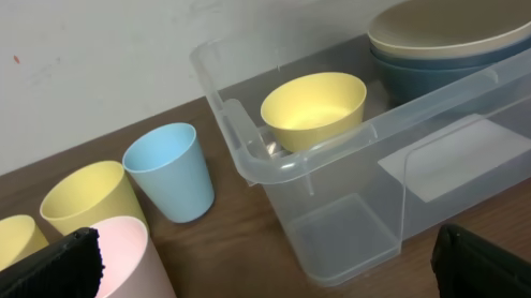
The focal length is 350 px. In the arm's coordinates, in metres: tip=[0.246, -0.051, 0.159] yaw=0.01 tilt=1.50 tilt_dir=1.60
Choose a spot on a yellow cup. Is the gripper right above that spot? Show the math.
Yellow cup: pixel (91, 190)
Spot straight below the gripper: below the picture
Offset right in the picture ≈ -0.203 m
Offset up in the picture ≈ 0.199 m
Picture right, in the arm's axes = (cos(yaw), sin(yaw)) = (cos(0.01), sin(0.01)) = (1.000, 0.010)
Picture up, in the arm's axes = (-sin(yaw), cos(yaw)) = (-0.010, 1.000)
Move = offset right · picture right + offset up · picture up = -0.203 · (1.000, 0.010) + 0.199 · (-0.010, 1.000) = (-0.205, 0.197) m
Target = tip + move = (0.246, -0.051) + (-0.205, 0.197) = (0.041, 0.146) m
Distance to move = √((-0.205)² + 0.197²) = 0.284 m
Lined up (within 0.02 m)? 0.284 ≥ 0.02, so no
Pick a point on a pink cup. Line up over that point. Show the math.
Pink cup: pixel (134, 291)
Spot straight below the gripper: below the picture
Offset right in the picture ≈ -0.107 m
Offset up in the picture ≈ 0.068 m
Picture right, in the arm's axes = (cos(yaw), sin(yaw)) = (cos(0.01), sin(0.01)) = (1.000, 0.010)
Picture up, in the arm's axes = (-sin(yaw), cos(yaw)) = (-0.010, 1.000)
Move = offset right · picture right + offset up · picture up = -0.107 · (1.000, 0.010) + 0.068 · (-0.010, 1.000) = (-0.108, 0.067) m
Target = tip + move = (0.246, -0.051) + (-0.108, 0.067) = (0.138, 0.016) m
Distance to move = √((-0.108)² + 0.067²) = 0.127 m
Lined up before moving (within 0.02 m)? 0.127 ≥ 0.02, so no
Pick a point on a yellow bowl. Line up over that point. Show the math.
Yellow bowl: pixel (311, 109)
Spot straight below the gripper: below the picture
Offset right in the picture ≈ 0.029 m
Offset up in the picture ≈ 0.325 m
Picture right, in the arm's axes = (cos(yaw), sin(yaw)) = (cos(0.01), sin(0.01)) = (1.000, 0.010)
Picture up, in the arm's axes = (-sin(yaw), cos(yaw)) = (-0.010, 1.000)
Move = offset right · picture right + offset up · picture up = 0.029 · (1.000, 0.010) + 0.325 · (-0.010, 1.000) = (0.026, 0.325) m
Target = tip + move = (0.246, -0.051) + (0.026, 0.325) = (0.272, 0.274) m
Distance to move = √(0.026² + 0.325²) = 0.326 m
Lined up before moving (within 0.02 m)? 0.326 ≥ 0.02, so no
